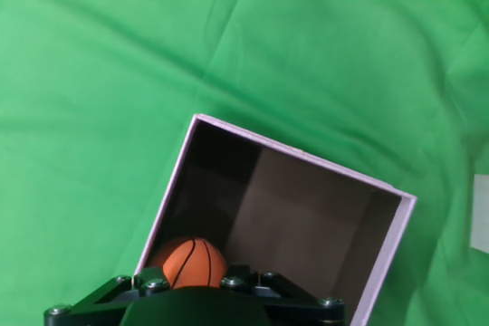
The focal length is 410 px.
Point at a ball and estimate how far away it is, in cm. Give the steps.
Position in the image: (192, 261)
Endpoints: (150, 264), (224, 262)
Size in pixels = √((224 − 150)² + (264 − 262)²) = 74 px
True size ≈ 5.1 cm
Depth = focal length × true size / size in pixels = 410 × 5.1 / 74 = 28.3 cm
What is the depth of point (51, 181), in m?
0.335
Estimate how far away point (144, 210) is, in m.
0.332
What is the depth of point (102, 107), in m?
0.334
